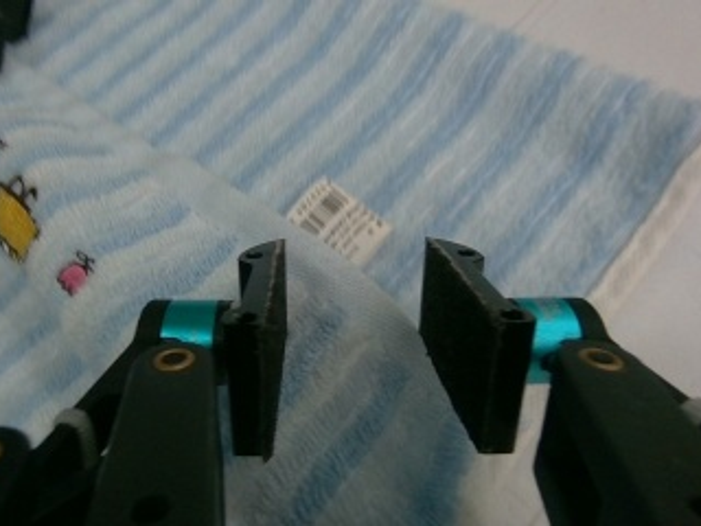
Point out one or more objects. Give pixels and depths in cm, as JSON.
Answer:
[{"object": "white barcode label", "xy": [342, 222], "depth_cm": 13.5}, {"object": "small embroidered figures", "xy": [12, 218], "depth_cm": 11.8}]

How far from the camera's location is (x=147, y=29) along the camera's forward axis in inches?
7.50

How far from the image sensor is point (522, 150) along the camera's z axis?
0.499 feet

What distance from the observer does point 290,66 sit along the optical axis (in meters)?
0.175

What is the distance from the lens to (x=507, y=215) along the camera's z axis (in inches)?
5.35

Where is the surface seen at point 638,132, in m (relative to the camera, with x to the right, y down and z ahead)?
(0.084, -0.038, 0.147)

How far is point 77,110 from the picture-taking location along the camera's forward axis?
16.7 centimetres

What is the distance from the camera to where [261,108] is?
167 mm

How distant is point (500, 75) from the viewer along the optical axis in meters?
0.161

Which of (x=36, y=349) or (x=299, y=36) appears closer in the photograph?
(x=36, y=349)

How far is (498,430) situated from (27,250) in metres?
0.113

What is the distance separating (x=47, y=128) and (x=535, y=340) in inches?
6.19

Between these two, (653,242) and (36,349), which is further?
(653,242)

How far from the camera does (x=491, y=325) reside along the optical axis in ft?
0.234

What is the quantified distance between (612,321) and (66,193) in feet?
0.477

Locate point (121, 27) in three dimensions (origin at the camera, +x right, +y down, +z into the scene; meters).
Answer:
(-0.096, -0.099, 0.191)

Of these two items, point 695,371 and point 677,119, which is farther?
point 677,119

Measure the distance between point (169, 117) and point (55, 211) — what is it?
0.067 meters
